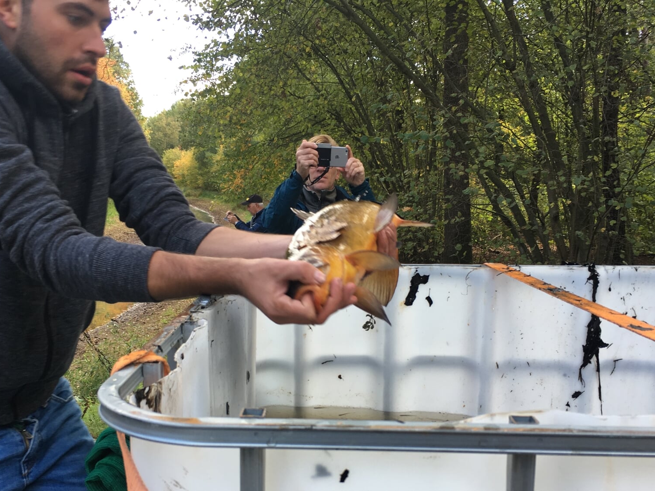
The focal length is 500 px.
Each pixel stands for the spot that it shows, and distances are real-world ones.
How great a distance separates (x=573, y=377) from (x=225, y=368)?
5.87 feet

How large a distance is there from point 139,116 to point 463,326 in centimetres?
4122

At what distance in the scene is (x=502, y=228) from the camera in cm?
638

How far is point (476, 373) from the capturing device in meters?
2.67

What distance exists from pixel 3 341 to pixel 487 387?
7.27 feet

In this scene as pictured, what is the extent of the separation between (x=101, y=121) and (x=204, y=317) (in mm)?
774

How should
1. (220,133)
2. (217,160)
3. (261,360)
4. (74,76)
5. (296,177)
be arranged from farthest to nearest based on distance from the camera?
(217,160) > (220,133) > (296,177) > (261,360) > (74,76)

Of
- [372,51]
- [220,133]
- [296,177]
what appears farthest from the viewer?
[220,133]

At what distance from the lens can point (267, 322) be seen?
2674 millimetres

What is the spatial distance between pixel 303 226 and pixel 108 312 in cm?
1161

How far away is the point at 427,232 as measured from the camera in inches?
289

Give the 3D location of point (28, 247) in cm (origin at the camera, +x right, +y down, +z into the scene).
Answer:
(-70, 0, 117)

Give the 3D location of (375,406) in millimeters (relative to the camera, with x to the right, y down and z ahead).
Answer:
(263, 876, 2716)

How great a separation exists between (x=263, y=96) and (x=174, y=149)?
47.9 m

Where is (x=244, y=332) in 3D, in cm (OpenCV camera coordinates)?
(-40, 42, 241)

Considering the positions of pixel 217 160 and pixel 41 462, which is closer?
pixel 41 462

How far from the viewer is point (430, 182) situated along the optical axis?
20.7ft

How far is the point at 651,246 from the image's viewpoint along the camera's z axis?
5.54m

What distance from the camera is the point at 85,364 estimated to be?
6.35 metres

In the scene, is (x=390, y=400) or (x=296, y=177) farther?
(x=296, y=177)

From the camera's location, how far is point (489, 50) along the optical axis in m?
5.58

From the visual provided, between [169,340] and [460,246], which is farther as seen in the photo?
[460,246]

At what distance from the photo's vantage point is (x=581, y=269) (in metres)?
2.64
